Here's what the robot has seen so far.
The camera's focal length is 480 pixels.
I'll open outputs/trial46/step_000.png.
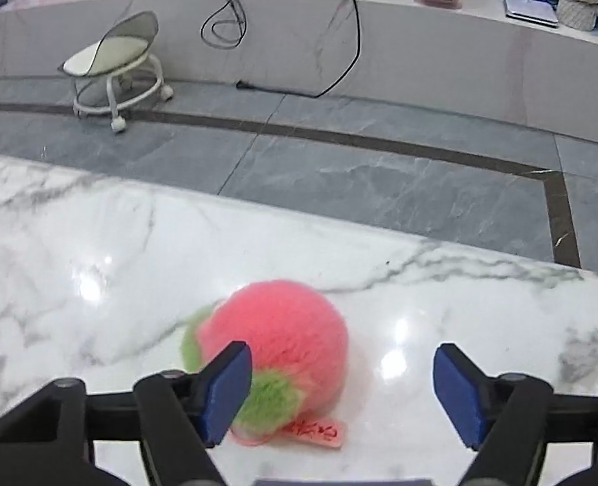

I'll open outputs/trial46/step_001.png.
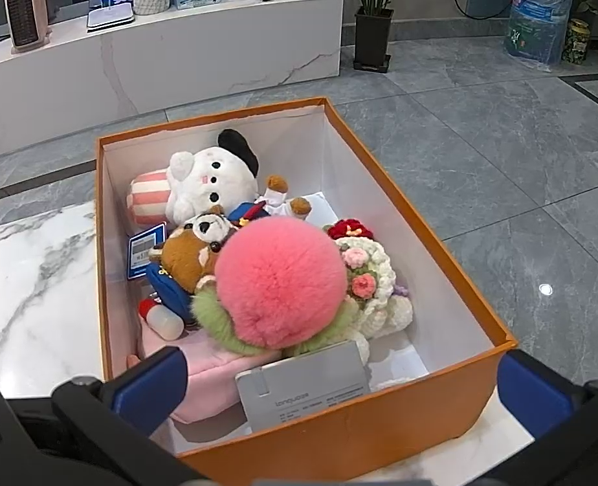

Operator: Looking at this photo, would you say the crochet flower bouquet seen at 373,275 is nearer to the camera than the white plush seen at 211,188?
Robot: yes
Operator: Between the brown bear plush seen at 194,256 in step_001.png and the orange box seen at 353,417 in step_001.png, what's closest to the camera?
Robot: The orange box, by the look of it.
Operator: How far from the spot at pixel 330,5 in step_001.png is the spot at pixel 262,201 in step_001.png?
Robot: The distance is about 133.4 cm.
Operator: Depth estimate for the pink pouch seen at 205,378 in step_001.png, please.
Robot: Roughly 28.6 cm from the viewpoint.
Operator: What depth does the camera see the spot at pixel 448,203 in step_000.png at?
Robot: About 102.1 cm.
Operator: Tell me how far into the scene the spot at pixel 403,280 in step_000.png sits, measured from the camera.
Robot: Looks like 35.0 cm.
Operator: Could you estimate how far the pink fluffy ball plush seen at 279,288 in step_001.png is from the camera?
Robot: It's roughly 28.2 cm from the lens.
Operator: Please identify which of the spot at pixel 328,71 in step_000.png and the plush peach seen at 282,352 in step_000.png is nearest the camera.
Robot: It looks like the plush peach seen at 282,352 in step_000.png is nearer.
